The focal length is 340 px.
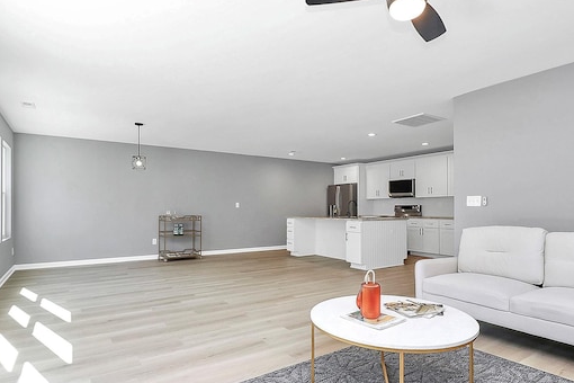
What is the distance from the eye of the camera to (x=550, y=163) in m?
3.17

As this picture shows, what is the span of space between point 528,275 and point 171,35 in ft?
11.5

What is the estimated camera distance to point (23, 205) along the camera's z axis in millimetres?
6006

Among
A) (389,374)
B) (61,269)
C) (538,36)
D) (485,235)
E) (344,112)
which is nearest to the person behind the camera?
(389,374)

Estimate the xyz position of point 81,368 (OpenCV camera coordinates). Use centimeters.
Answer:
(-140, 121, 232)

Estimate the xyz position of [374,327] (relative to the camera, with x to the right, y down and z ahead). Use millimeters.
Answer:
(459, 714, 1757)

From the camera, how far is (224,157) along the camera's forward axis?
319 inches

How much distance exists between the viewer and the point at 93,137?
6.47 metres

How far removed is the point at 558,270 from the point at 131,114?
514cm

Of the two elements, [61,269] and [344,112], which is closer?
[344,112]

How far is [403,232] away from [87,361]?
5.39m

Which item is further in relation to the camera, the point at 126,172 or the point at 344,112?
the point at 126,172

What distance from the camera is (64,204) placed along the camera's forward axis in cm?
633

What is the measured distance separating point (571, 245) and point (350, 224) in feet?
11.4

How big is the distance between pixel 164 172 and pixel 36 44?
459cm

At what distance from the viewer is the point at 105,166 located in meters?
6.72

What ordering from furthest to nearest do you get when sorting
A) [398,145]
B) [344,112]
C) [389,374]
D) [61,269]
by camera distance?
[398,145] > [61,269] > [344,112] > [389,374]

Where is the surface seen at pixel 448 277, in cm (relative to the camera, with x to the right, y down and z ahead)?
(146, 78, 303)

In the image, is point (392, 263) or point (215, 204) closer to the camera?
point (392, 263)

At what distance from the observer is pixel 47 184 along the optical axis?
6213 mm

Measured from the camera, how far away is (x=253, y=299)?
13.3 ft

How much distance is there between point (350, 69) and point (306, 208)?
619 centimetres

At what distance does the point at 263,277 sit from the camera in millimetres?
5268
